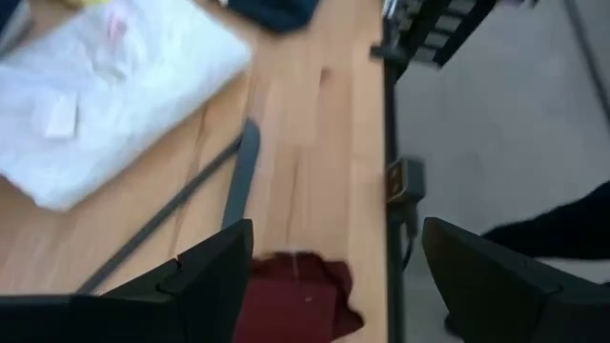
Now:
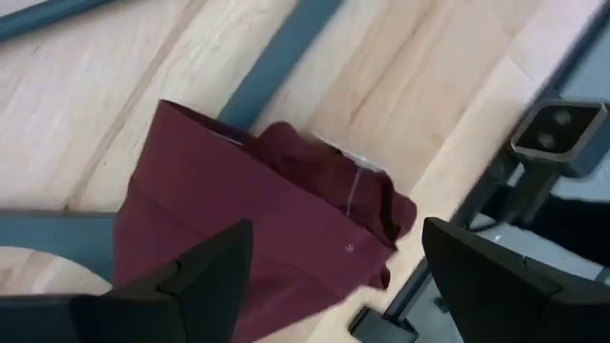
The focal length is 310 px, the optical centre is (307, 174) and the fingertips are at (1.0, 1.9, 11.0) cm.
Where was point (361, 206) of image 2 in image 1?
[306, 275]
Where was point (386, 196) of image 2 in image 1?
[322, 265]
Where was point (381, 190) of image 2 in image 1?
[316, 262]
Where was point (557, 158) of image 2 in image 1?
[402, 193]
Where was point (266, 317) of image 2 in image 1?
out of view
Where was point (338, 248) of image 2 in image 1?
[302, 302]
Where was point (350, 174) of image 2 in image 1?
[290, 260]
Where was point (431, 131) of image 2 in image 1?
[335, 215]
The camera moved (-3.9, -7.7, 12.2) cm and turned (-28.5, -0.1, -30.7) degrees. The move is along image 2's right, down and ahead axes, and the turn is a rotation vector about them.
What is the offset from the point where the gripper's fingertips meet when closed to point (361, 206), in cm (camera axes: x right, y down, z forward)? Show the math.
Same point in image 1: (306, 275)
Lens distortion: small
With the camera's turn undone = (306, 275) rotated by (28.5, 0.1, 30.7) degrees = (297, 110)
Shift in y = 110 − 206 = -96 px
Pixels from centre = 110 − 174 = -64 px
Depth = (focal length × move down − pixels from centre × move ahead) ÷ shift = (310 × (-7.7) − (-64) × 12.2) ÷ (-96) = (-2387 − (-780.8)) ÷ (-96) = -1606.2 ÷ (-96) = 16.7 cm
Right of the camera = (x − centre x) × depth ÷ focal length = (361 − 307) × 16.7 ÷ 310 = 2.9 cm
Down from the camera = (y − centre y) × depth ÷ focal length = (206 − 174) × 16.7 ÷ 310 = 1.7 cm
From the fingertips = (right, down, depth) − fingertips = (2.9, 1.7, 16.7) − (1.0, 1.9, 11.0) = (1.9, -0.2, 5.7) cm
Is that point where the fingertips would close? no
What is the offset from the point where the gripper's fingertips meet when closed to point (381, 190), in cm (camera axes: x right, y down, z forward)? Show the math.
Same point in image 1: (316, 262)
Lens distortion: small
With the camera's turn undone = (316, 262) rotated by (28.5, 0.1, 30.7) degrees = (312, 104)
Shift in y = 104 − 190 = -86 px
Pixels from centre = 104 − 174 = -70 px
Depth = (focal length × move down − pixels from centre × move ahead) ÷ shift = (310 × (-7.7) − (-70) × 12.2) ÷ (-86) = (-2387 − (-854)) ÷ (-86) = -1533 ÷ (-86) = 17.8 cm
Right of the camera = (x − centre x) × depth ÷ focal length = (381 − 307) × 17.8 ÷ 310 = 4.2 cm
Down from the camera = (y − centre y) × depth ÷ focal length = (190 − 174) × 17.8 ÷ 310 = 0.9 cm
From the fingertips = (right, down, depth) − fingertips = (4.2, 0.9, 17.8) − (1.0, 1.9, 11.0) = (3.2, -1.0, 6.8) cm
Is that point where the fingertips would close? no
